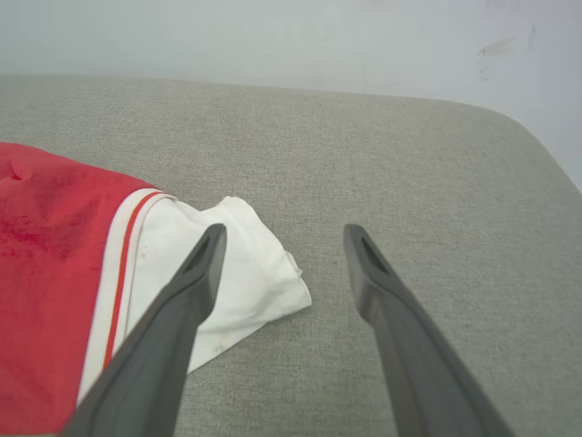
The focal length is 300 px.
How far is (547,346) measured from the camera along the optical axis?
0.620 ft

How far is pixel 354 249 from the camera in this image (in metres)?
0.095

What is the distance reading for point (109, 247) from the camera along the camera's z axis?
16.8 cm

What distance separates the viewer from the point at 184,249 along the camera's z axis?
171mm

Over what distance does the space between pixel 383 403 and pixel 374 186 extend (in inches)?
6.51

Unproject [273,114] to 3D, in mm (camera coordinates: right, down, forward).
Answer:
(-20, -115, 325)

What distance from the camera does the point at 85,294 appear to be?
0.533ft

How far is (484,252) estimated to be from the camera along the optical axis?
228 mm

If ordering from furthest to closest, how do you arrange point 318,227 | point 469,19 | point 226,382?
point 469,19 → point 318,227 → point 226,382

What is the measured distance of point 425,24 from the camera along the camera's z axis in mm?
454

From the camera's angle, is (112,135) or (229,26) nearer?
(112,135)

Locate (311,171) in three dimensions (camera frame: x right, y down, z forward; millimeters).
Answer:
(18, -42, 265)

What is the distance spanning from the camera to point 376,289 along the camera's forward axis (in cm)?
8.2

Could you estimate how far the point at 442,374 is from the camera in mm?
62

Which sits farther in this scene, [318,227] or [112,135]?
[112,135]

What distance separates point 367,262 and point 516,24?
577 millimetres

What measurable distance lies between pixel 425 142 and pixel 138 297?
0.981 ft

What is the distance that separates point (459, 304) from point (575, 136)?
0.647m

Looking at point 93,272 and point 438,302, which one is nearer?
point 93,272

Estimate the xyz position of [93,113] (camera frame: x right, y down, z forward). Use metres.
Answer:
(-0.209, -0.111, 0.300)

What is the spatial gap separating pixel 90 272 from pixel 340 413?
159mm

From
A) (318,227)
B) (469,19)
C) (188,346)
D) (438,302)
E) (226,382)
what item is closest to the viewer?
(188,346)

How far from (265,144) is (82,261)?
0.181 m
